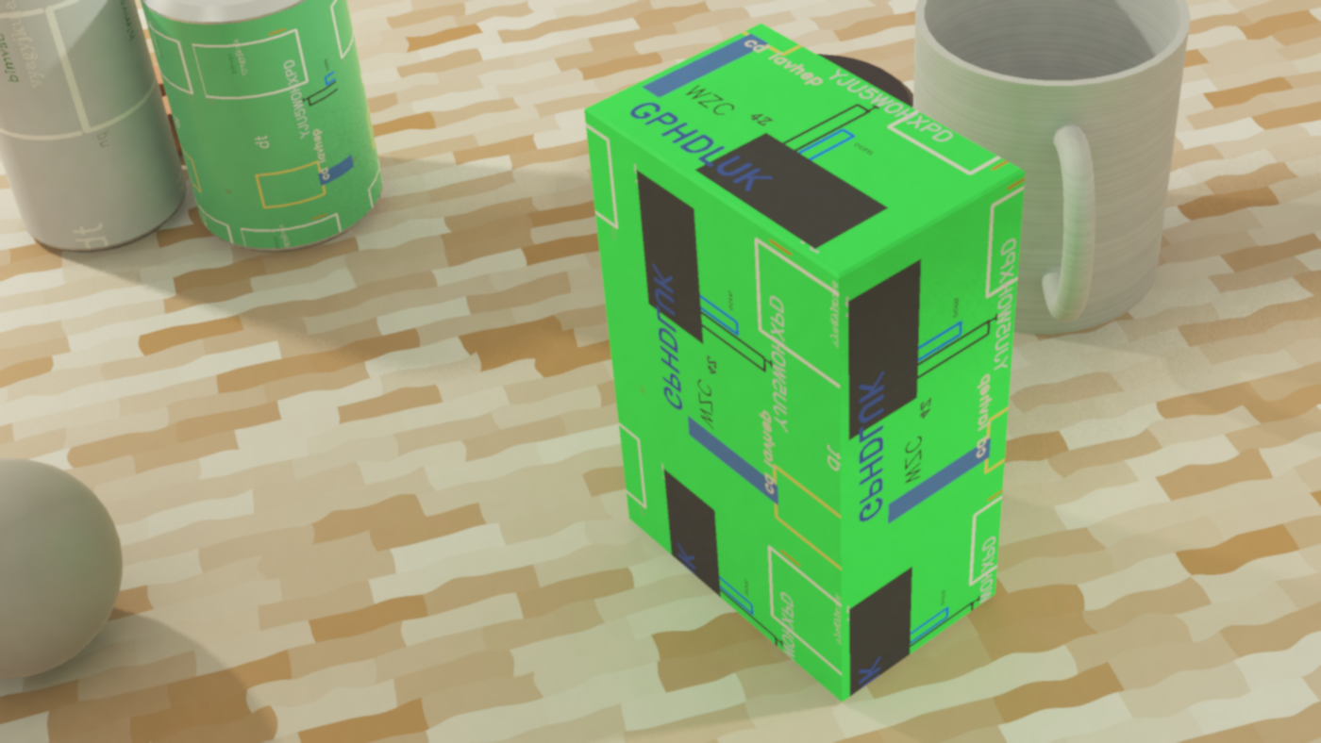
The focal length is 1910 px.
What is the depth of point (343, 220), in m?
0.747
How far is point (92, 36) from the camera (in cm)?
70.0
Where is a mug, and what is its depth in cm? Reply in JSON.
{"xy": [1066, 135], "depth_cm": 61.6}
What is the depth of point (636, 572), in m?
0.607
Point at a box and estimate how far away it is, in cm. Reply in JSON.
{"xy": [809, 345], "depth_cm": 48.3}
